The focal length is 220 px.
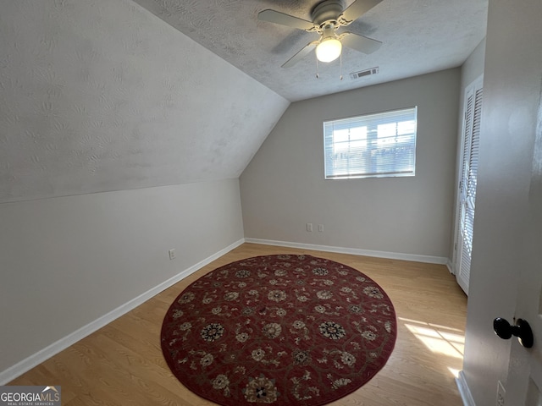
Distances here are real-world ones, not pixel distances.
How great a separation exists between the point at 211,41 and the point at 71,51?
94 cm

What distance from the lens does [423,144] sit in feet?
9.26

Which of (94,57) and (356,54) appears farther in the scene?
(356,54)

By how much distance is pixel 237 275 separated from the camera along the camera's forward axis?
2965 millimetres

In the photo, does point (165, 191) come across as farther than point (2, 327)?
Yes

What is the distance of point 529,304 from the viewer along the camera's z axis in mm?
559

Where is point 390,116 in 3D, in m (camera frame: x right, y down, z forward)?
(1.60, -1.16, 2.97)

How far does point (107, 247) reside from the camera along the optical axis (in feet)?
7.32

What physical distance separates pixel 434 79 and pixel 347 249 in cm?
249

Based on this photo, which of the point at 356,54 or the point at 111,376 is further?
the point at 356,54

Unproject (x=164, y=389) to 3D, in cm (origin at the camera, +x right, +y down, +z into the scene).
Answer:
(-70, 123, 147)

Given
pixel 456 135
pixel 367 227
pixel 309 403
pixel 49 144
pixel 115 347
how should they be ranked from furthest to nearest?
pixel 367 227 → pixel 456 135 → pixel 115 347 → pixel 49 144 → pixel 309 403

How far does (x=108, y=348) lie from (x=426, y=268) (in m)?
3.50

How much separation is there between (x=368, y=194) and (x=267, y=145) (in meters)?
1.82

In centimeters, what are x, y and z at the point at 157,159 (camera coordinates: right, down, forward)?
(-123, -47, 241)

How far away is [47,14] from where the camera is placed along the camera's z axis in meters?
1.16

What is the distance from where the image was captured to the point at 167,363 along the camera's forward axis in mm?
1666

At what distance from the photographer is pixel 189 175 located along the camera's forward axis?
305 cm

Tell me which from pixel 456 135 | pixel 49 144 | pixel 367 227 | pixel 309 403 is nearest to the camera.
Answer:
pixel 309 403

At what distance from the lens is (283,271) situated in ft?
9.79

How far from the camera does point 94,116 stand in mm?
1635

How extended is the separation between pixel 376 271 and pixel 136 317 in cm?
280

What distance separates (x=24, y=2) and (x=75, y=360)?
2333 mm
